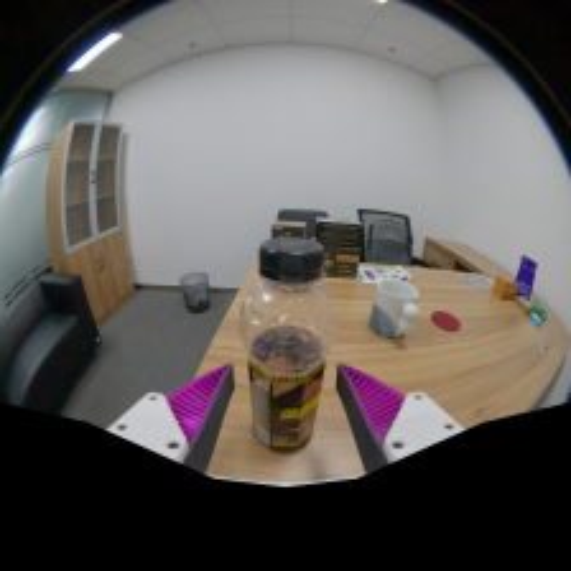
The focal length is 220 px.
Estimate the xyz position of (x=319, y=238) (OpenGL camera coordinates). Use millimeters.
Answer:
(95, 133, -631)

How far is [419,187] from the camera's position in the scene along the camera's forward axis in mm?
1644

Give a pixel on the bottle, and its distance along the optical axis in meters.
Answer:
(286, 353), 0.131 meters

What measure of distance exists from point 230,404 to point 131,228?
7.781 feet

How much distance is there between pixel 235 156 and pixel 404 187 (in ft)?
4.922

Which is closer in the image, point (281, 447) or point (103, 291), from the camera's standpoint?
point (281, 447)

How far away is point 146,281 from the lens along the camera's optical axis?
211.6cm

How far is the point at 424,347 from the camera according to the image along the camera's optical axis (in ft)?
1.208

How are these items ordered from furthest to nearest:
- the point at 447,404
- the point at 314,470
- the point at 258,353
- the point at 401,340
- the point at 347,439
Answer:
1. the point at 401,340
2. the point at 447,404
3. the point at 347,439
4. the point at 314,470
5. the point at 258,353

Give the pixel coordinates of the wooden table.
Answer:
[472,358]

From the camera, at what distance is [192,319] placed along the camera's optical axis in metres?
1.715

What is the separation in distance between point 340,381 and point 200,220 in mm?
2017

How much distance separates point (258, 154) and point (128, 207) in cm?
145.8

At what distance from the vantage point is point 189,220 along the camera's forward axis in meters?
1.860

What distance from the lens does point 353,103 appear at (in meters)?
1.368

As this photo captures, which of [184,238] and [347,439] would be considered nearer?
[347,439]

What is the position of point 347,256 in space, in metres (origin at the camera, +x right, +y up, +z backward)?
(0.181, 0.083, -0.642)

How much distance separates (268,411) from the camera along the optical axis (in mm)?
167

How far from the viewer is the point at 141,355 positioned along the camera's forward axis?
125.1 cm
